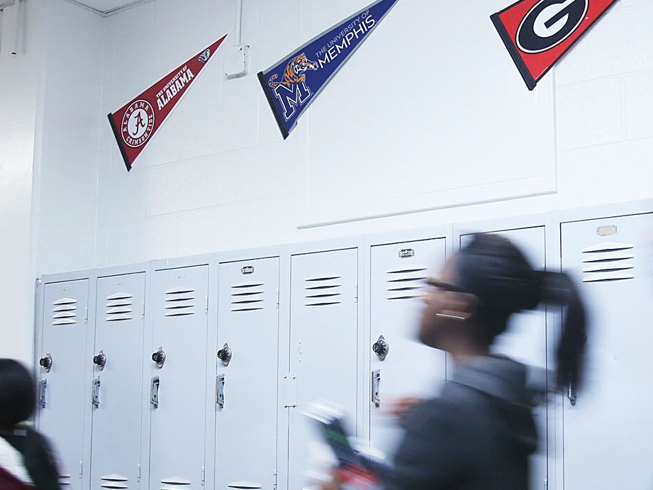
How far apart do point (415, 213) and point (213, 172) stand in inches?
41.4

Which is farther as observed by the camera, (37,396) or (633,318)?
(37,396)

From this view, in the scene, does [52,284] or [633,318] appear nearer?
[633,318]

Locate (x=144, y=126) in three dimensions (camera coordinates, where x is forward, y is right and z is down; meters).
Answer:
(4.36, -0.79, -0.51)

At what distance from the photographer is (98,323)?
375cm

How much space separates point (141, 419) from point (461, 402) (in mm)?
2139

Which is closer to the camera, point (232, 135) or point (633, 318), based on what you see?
point (633, 318)

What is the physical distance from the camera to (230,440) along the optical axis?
10.6 ft

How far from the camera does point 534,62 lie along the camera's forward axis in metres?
3.22

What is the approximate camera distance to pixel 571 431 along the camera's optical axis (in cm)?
253

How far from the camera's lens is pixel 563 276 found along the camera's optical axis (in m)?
1.90

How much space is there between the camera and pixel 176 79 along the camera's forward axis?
169 inches

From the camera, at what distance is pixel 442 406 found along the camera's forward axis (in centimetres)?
161

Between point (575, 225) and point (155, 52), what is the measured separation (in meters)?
2.39

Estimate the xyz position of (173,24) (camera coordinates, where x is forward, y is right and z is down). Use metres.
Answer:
(4.36, -0.66, -0.95)

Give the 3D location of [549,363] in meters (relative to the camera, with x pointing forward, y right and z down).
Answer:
(2.55, 0.61, 0.32)

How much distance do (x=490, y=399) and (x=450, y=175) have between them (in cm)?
179

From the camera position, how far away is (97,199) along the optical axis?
449 centimetres

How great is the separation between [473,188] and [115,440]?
1619 mm

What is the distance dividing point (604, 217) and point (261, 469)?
4.50ft

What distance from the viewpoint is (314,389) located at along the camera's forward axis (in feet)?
9.96
